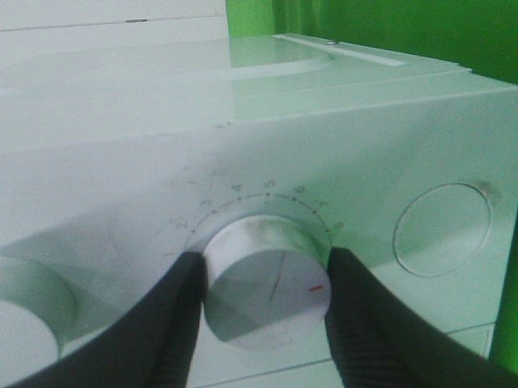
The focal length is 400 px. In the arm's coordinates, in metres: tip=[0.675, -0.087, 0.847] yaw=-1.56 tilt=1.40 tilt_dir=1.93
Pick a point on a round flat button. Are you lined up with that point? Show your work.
Round flat button: pixel (441, 229)
Spot straight below the gripper: (259, 283)
Gap right in the image: about -0.008 m (measured parallel to the ground, though from here the point appears right of the landing spot)
Gap up in the image: about 0.003 m
Image right, in the arm's axes = (cos(yaw), sin(yaw)) = (cos(-1.56), sin(-1.56)) = (0.011, -1.000)
Image up, in the arm's axes = (-sin(yaw), cos(yaw)) = (1.000, 0.011)
Move = gap right * image right + gap up * image up = -0.008 * (0.011, -1.000) + 0.003 * (1.000, 0.011) = (0.003, 0.008) m
Goal = tip + move = (0.675, -0.087) + (0.003, 0.008) = (0.678, -0.079) m
Length of the move = sqrt(0.003^2 + 0.008^2) = 0.009 m
Lined up (within 0.02 m)? 0.009 < 0.02, so yes
